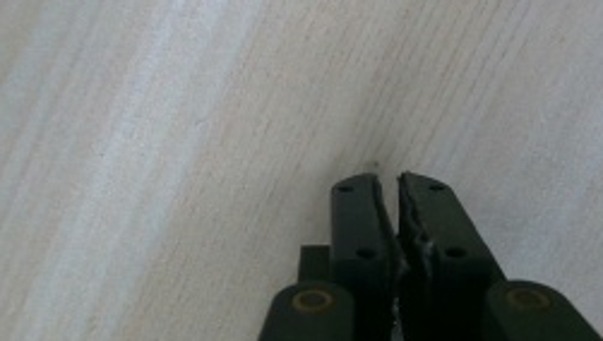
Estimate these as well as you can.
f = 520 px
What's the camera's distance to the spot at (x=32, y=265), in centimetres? 12.2 cm from the camera.
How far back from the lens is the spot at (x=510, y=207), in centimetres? 11.5 cm, roughly.
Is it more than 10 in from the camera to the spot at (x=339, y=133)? No.
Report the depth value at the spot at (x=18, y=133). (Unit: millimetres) Somewhere near 117 mm.
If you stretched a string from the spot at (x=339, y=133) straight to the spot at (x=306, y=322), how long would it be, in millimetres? roughly 57 mm
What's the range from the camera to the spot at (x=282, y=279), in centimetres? Somewhere near 12.0 cm.
